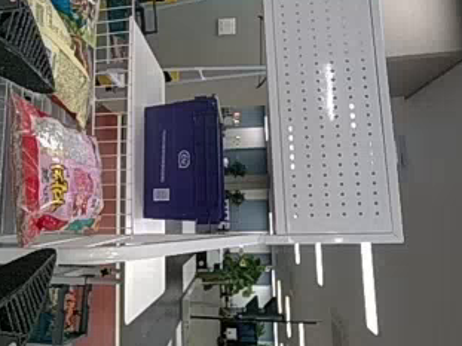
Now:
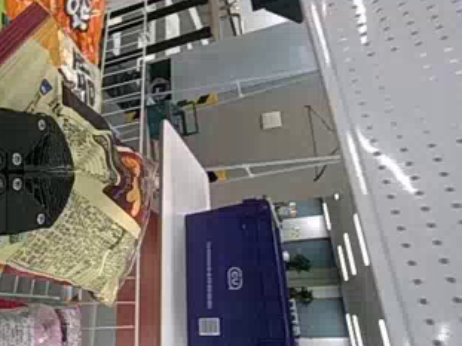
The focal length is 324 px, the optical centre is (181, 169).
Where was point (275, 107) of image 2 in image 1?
[231, 14]
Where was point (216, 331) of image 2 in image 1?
[166, 198]
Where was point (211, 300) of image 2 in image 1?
[164, 176]
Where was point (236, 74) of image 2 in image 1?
out of view
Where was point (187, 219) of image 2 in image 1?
[147, 110]
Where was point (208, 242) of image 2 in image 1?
[164, 130]
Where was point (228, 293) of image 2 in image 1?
[177, 170]
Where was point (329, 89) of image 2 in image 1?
[265, 10]
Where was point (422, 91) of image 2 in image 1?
[319, 19]
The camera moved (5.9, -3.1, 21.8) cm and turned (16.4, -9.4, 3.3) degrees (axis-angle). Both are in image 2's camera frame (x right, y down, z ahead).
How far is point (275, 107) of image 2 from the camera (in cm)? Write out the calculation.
Same point in image 1: (231, 14)
Lens distortion: small
Corrected for the turn = (231, 14) rotated by (-16.4, 9.4, -3.3) degrees = (274, 110)
Shift in y = 110 - 107 = 3 px, too small to triangulate
Depth by eye ~ 228.7 cm
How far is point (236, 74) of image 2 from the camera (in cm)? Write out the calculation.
Same point in image 1: out of view, so can't triangulate
Depth by eye ~ 218.2 cm
